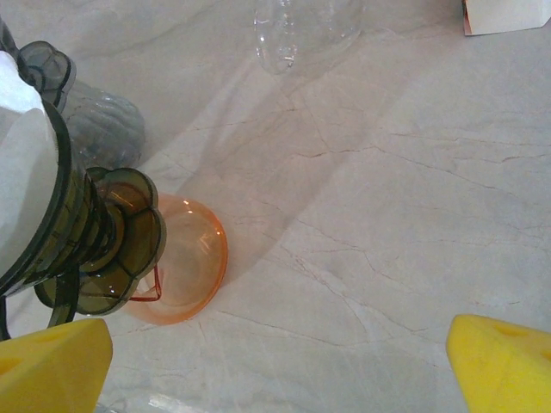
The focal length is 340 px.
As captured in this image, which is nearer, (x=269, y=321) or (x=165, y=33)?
(x=269, y=321)

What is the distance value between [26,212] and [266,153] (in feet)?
0.67

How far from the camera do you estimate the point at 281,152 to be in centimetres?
29.7

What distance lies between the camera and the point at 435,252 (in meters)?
0.23

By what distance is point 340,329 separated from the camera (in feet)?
0.78

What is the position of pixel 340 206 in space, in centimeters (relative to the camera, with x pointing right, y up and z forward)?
(5.4, 0.1, 26.6)

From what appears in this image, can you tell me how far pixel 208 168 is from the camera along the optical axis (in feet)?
1.03

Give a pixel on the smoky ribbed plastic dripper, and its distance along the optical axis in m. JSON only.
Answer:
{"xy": [120, 228], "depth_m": 0.204}

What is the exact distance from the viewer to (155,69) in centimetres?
38.0

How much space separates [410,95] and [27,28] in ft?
1.76

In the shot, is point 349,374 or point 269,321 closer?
point 349,374

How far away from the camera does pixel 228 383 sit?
246mm

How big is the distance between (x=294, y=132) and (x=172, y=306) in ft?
0.59

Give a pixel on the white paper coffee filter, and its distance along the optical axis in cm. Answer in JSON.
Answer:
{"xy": [21, 172], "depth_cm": 12.6}

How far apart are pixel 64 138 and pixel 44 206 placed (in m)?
0.03

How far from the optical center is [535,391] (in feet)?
0.21

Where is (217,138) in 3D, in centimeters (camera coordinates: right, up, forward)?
(-5.2, 6.6, 32.2)

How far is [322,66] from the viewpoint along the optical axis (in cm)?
31.5

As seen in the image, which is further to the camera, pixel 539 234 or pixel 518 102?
pixel 518 102
